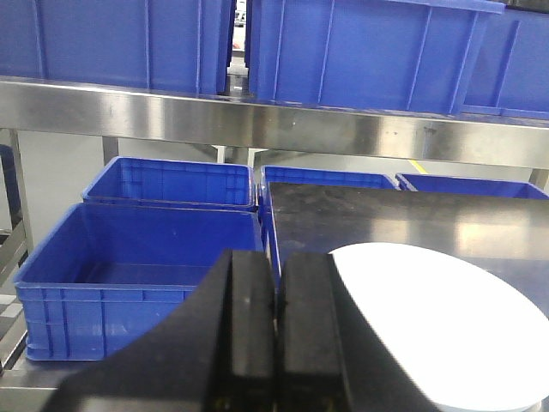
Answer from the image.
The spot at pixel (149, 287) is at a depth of 71.8cm.
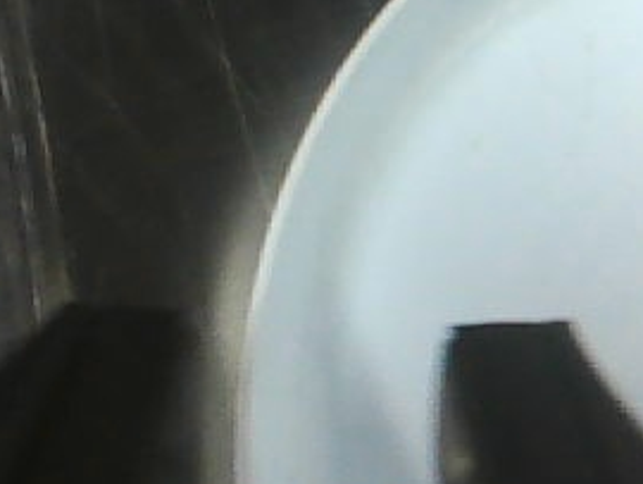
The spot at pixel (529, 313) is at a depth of 18.8cm.
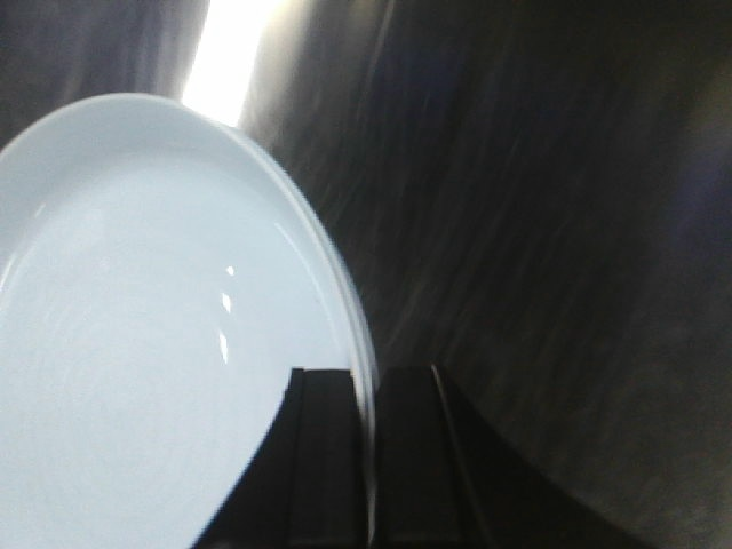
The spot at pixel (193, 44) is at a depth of 29.8cm.
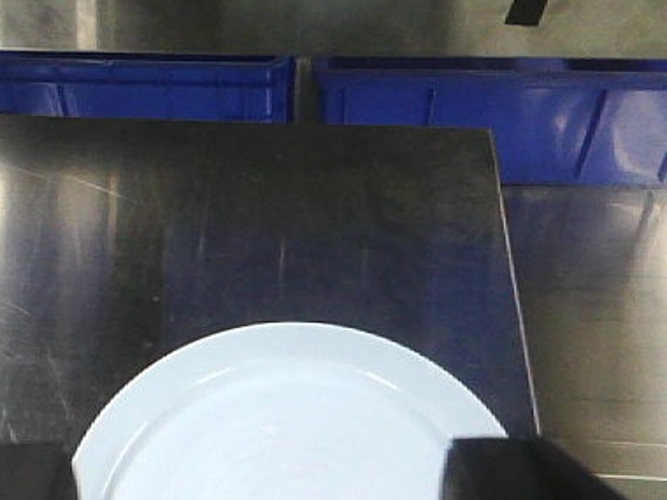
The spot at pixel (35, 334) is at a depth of 40.8cm.
